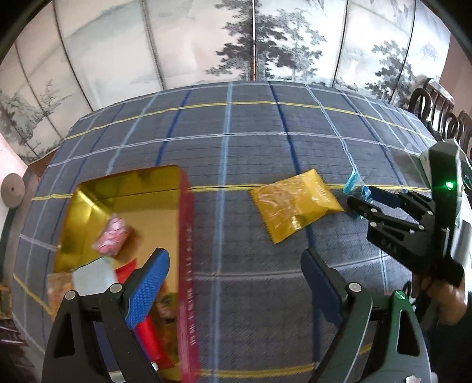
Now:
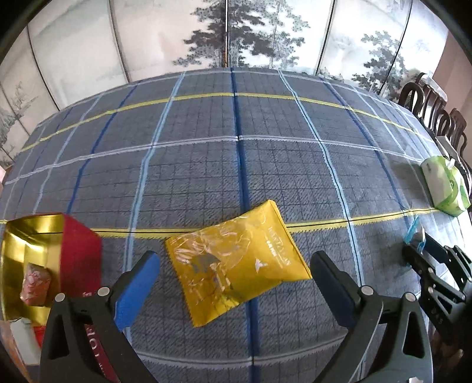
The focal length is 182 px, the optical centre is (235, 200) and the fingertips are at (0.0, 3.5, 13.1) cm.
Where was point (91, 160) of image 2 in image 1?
[169, 142]
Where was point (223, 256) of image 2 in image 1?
[293, 194]
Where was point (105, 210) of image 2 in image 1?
[195, 174]
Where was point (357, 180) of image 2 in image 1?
[367, 163]
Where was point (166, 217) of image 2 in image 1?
[248, 178]
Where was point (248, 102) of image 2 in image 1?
[288, 109]
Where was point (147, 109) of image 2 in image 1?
[210, 109]
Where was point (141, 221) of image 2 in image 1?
[229, 180]
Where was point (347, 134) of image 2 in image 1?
[359, 133]
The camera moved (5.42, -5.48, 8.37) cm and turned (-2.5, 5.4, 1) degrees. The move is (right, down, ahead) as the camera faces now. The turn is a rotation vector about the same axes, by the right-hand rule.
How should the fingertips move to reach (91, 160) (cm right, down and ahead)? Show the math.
In image 1: (169, 142)
Lens distortion: too large to triangulate
Depth: about 18.5 cm
Right of the camera: about -19.4 cm
Down from the camera: about -5.4 cm
Offset = (right, down, depth) - fingertips = (-19.4, -5.4, 18.5) - (0.0, 3.5, 13.1) = (-19.4, -8.9, 5.4) cm
Between the fingers? no
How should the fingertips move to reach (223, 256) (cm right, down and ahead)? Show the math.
In image 1: (293, 194)
Lens distortion: small
With the camera's turn undone = (293, 194) rotated by (2.5, -5.4, -1) degrees = (275, 185)
Disparity in y = 185 - 256 = -71 px
Pixels from centre = 185 - 200 = -15 px
Depth = (focal length * move down - pixels from centre * move ahead) / disparity = (182 * (-5.48) - (-15) * 8.37) / (-71) = (-997.36 - (-125.55)) / (-71) = -871.81 / (-71) = 12.3 cm
Right of the camera = (x - centre x) * depth / focal length = (223 - 235) * 12.3 / 182 = -0.8 cm
Down from the camera = (y - centre y) * depth / focal length = (256 - 200) * 12.3 / 182 = 3.8 cm
Offset = (right, down, depth) - fingertips = (-0.8, 3.8, 12.3) - (0.0, 3.5, 13.1) = (-0.8, 0.3, -0.8) cm
Between the fingers? yes
